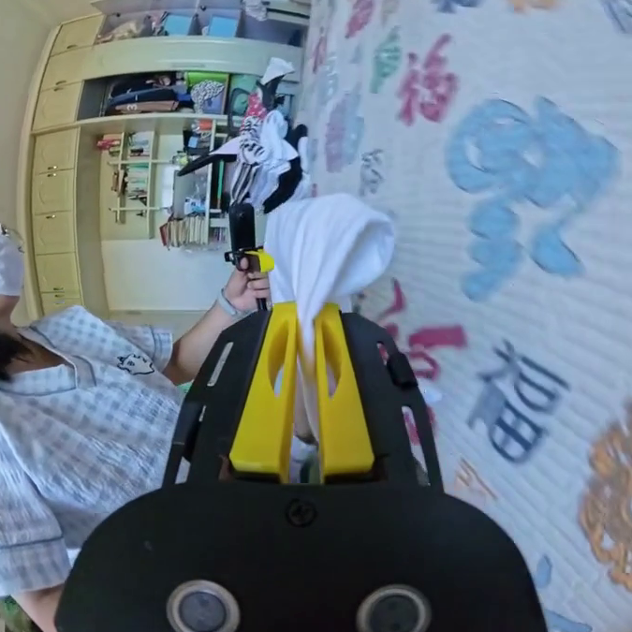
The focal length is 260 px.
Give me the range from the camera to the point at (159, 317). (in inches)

around 98.4 in

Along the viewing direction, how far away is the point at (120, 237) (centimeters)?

around 214.4 cm

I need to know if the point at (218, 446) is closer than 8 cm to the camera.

yes

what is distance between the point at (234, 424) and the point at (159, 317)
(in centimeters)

around 292.9 cm

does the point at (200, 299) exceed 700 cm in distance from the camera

no

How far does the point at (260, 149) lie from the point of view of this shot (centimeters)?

around 52.3 cm

